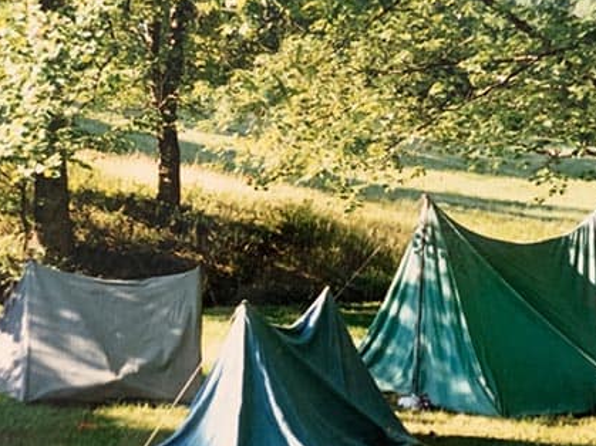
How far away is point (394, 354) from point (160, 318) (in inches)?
103

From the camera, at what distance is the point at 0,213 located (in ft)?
40.7

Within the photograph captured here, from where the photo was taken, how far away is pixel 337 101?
1094cm

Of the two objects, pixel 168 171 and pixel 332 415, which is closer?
pixel 332 415

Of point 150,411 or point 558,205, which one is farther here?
point 558,205

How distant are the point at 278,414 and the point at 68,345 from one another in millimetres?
2383

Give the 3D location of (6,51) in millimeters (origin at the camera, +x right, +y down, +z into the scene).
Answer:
(-2949, -1728, 9722)

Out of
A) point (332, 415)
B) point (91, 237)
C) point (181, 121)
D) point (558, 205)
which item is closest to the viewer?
point (332, 415)

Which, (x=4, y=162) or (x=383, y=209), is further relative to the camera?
(x=383, y=209)

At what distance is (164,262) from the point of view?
14007 mm

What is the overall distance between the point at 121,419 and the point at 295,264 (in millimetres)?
6627

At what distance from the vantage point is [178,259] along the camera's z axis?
1401 cm

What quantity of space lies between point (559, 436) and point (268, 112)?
664cm

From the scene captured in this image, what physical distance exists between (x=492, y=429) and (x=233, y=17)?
4.72 metres

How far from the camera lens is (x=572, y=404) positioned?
9537 millimetres

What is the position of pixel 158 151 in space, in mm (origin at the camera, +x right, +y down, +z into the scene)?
(-2250, -1153, 15402)

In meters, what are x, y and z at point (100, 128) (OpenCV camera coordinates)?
(-2.74, -1.30, 13.22)

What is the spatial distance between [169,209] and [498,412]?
7003mm

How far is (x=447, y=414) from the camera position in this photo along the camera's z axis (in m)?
9.12

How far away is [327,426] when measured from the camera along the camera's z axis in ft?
23.5

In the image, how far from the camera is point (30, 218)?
1255 cm

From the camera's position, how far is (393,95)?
34.2 feet

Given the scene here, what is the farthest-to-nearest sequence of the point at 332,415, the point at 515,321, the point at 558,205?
1. the point at 558,205
2. the point at 515,321
3. the point at 332,415
